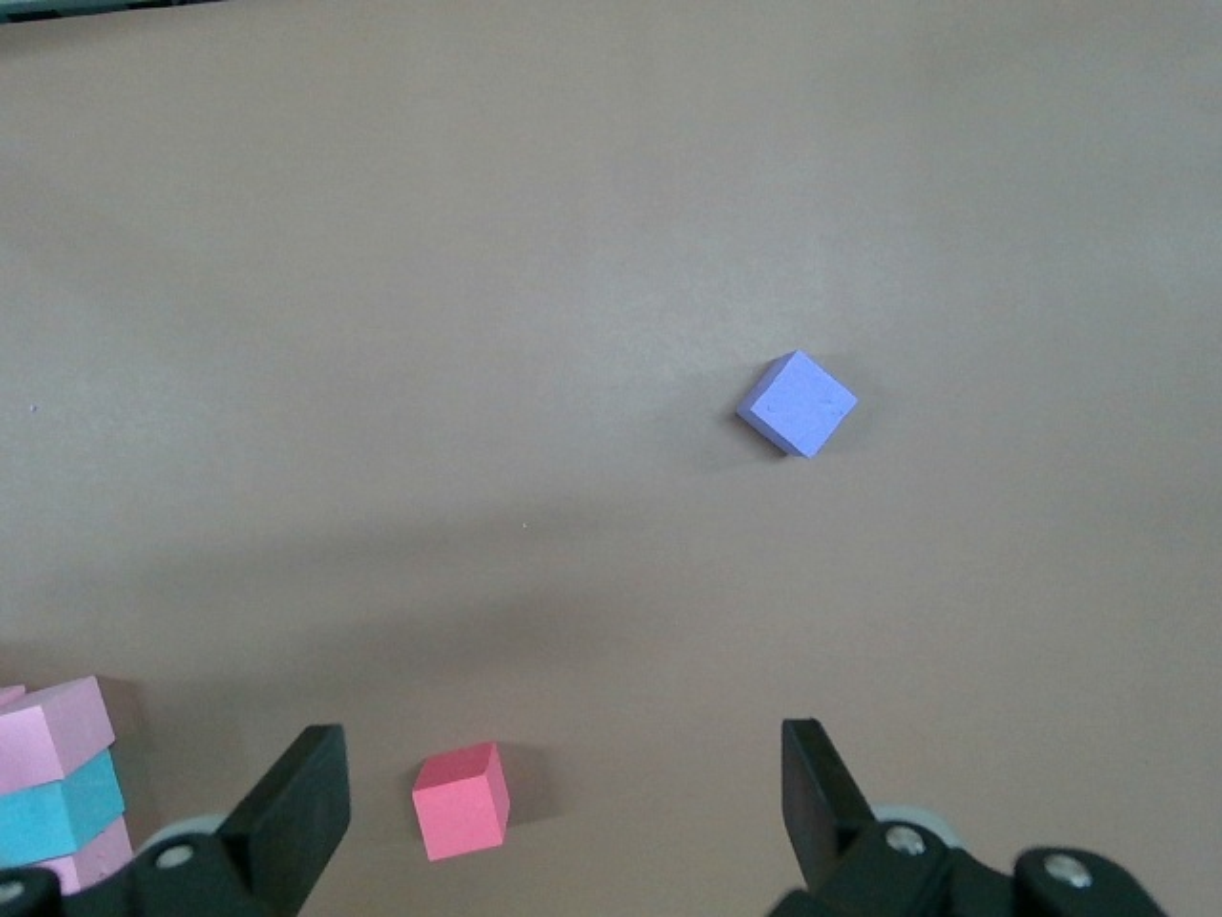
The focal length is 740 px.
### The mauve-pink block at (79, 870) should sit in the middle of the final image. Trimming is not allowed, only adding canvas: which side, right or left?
Left

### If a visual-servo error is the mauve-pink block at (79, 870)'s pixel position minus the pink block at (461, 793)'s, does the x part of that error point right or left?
Left

